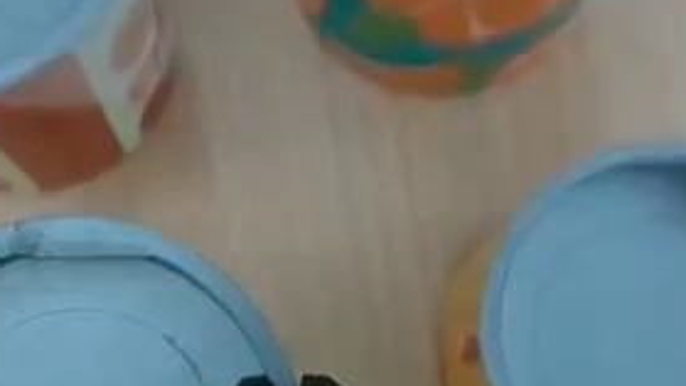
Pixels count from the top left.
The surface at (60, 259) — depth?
Around 10.9 centimetres

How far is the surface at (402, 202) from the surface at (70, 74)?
Around 7.7 centimetres

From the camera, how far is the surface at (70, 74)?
Around 12.0 centimetres

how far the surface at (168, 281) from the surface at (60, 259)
Around 1.6 centimetres

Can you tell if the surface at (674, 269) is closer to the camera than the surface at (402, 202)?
Yes

